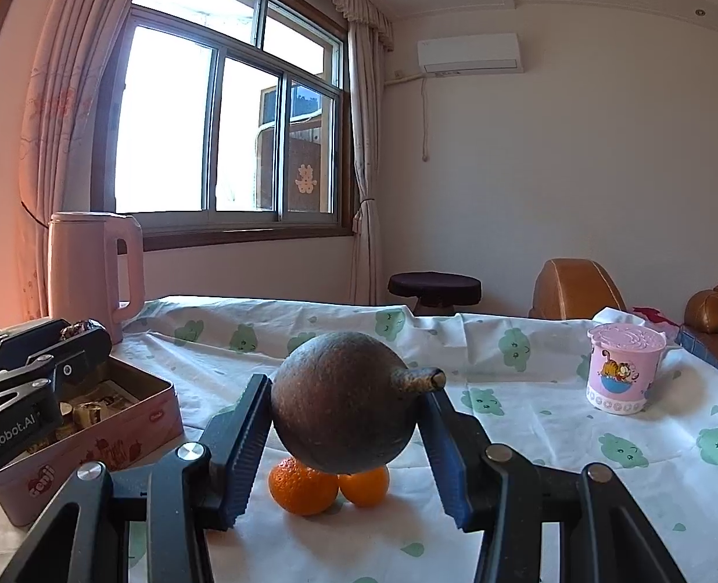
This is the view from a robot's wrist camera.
[INFO] closest to lens, pixel (x=487, y=493) or pixel (x=620, y=338): pixel (x=487, y=493)
[INFO] depth order pixel (x=499, y=365) vs pixel (x=521, y=63) - farther: pixel (x=521, y=63)
[INFO] farther from lens, pixel (x=634, y=271) or pixel (x=313, y=321): pixel (x=634, y=271)
[INFO] direct distance pixel (x=499, y=365)–pixel (x=487, y=493): 15.4 inches
[INFO] pixel (x=616, y=222) depth from viewpoint: 76.2 inches
